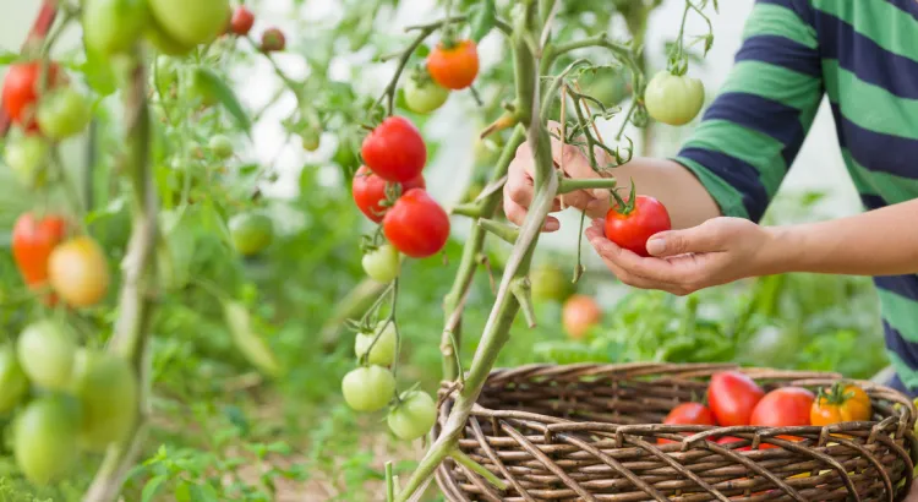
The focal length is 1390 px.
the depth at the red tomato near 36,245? Approximately 94 cm
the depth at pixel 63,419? Approximately 91 cm
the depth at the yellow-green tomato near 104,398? Approximately 92 cm
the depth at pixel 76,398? Approximately 92 cm
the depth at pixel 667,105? Approximately 135 cm
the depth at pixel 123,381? Approximately 92 cm
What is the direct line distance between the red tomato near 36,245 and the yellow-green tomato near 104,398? Approximately 11 cm
